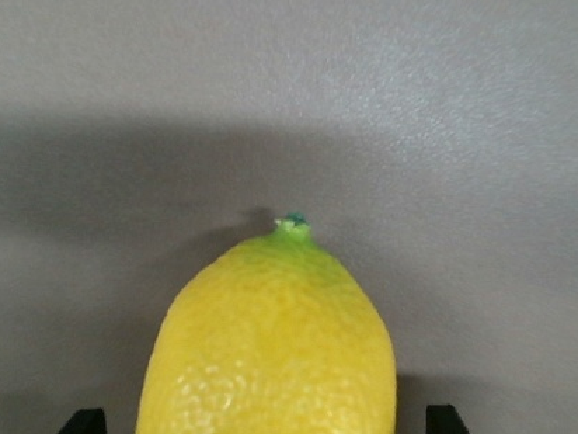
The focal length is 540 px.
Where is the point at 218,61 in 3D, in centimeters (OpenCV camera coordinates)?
(-1.9, -4.2, 14.6)

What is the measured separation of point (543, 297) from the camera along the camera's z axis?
0.15 meters

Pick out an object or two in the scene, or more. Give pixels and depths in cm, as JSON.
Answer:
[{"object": "lemon", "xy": [267, 389], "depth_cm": 10.2}]

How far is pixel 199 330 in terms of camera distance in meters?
0.11

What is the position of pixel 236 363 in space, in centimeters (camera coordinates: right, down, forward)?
(-1.0, 2.8, 10.4)

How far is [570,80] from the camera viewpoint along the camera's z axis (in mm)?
146

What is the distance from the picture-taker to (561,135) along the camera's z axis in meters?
0.15

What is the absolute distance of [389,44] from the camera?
0.14m

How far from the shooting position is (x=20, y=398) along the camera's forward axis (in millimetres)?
159

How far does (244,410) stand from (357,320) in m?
0.03

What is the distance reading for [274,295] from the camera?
11.1 centimetres

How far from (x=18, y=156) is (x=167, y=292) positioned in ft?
0.18

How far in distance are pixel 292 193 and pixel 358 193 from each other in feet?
0.06

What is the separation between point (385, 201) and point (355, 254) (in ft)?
0.06

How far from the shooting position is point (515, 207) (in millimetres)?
151
